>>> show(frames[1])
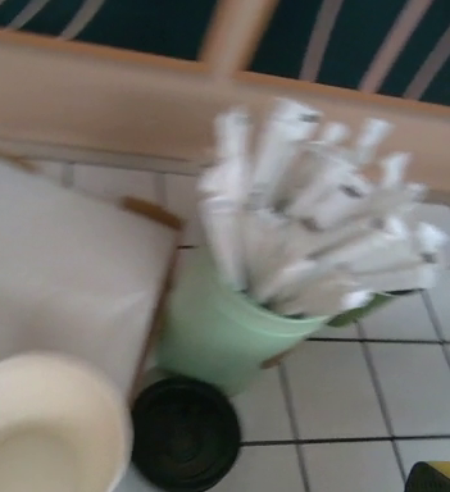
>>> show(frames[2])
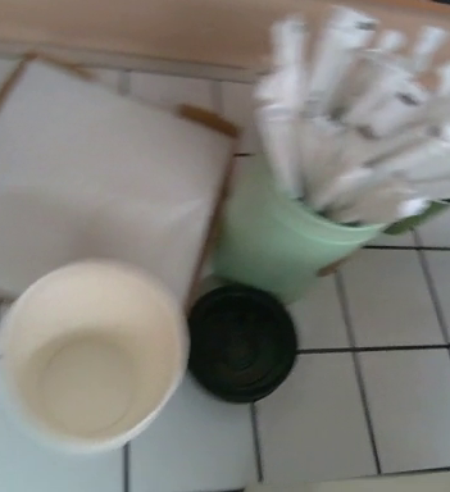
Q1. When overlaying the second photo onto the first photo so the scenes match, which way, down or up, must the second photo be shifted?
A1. down

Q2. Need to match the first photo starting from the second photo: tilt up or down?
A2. up

